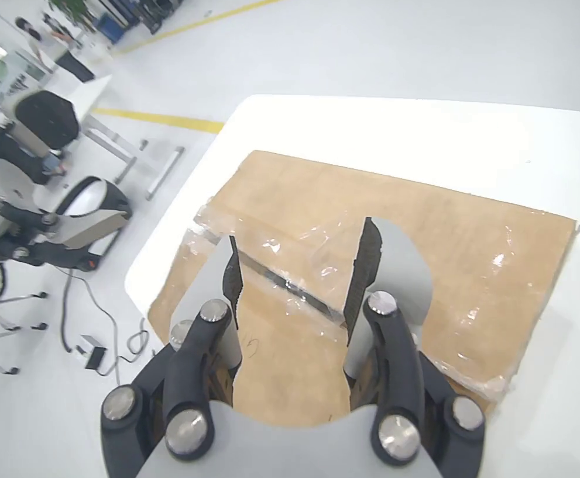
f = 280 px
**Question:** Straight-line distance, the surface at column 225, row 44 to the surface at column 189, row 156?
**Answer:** Approximately 1.31 meters.

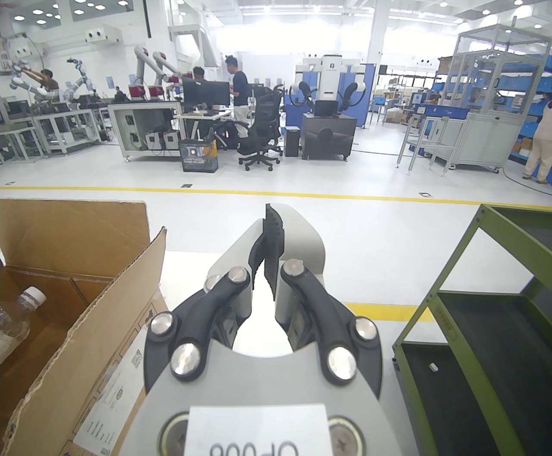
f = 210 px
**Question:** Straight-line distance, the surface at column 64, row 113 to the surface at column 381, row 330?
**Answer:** Approximately 5.54 meters.

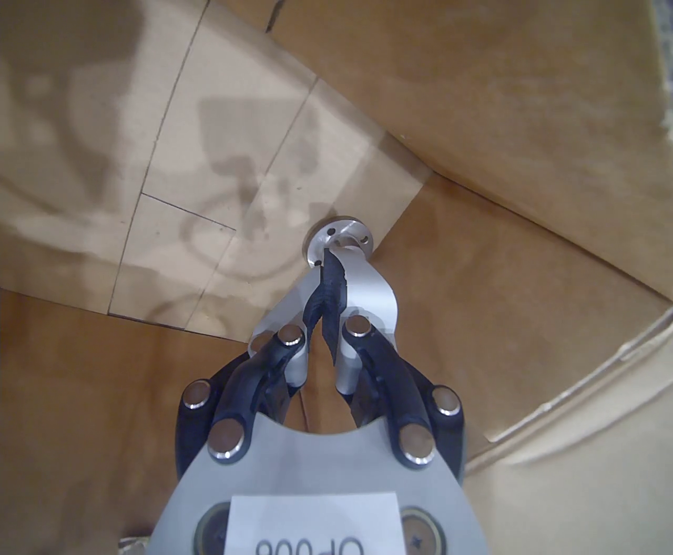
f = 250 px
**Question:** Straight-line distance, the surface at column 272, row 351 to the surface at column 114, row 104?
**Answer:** Approximately 0.17 meters.

